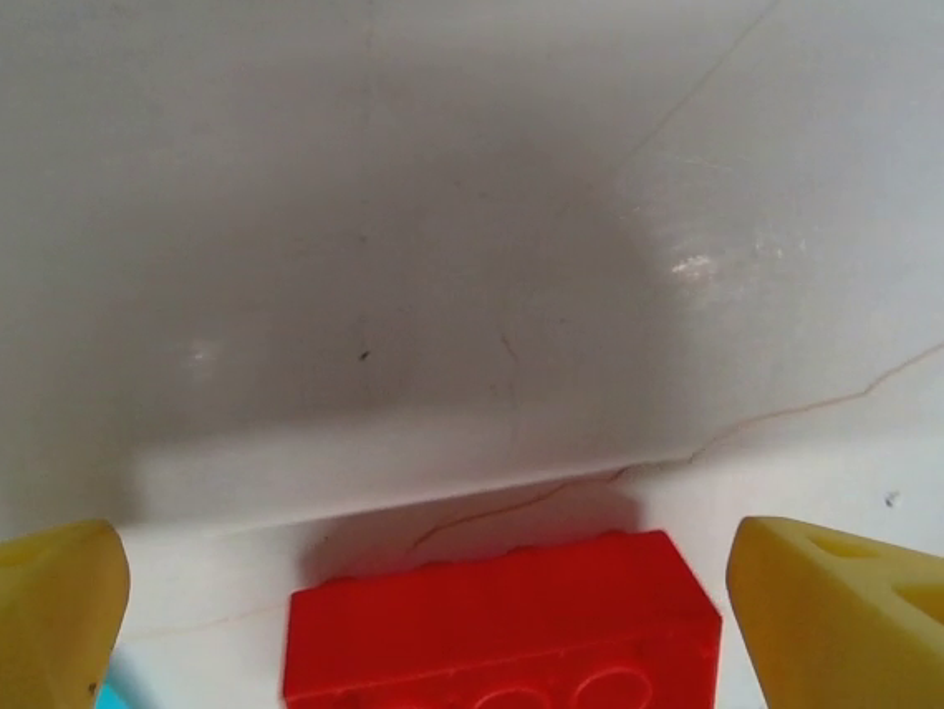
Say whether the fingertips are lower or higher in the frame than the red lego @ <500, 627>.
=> In the frame, the fingertips appear higher than the red lego @ <500, 627>.
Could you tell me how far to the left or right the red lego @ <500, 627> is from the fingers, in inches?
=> My estimate is 0.4 inches to the right.
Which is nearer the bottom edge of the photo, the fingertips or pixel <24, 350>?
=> The fingertips are nearer the bottom of the photo than pixel <24, 350>.
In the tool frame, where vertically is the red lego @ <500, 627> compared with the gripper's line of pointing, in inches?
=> Moving 0.4 inches down aligns it.
